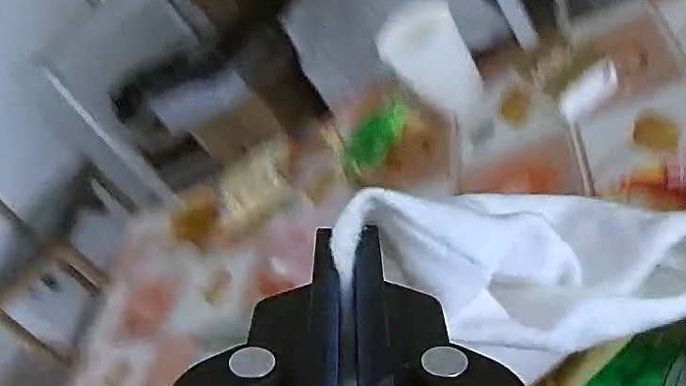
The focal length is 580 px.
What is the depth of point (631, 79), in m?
0.40
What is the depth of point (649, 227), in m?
0.14
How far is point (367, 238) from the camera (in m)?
0.12
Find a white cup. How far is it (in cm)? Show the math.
Position in the image: (419, 43)
Endpoints: (402, 6), (454, 116)
Apparent size = sqrt((454 - 402)**2 + (116 - 6)**2) = 122 px
True size ~ 10.7 cm
Depth = focal length * true size / apparent size = 580 * 10.7 / 122 = 50.9 cm
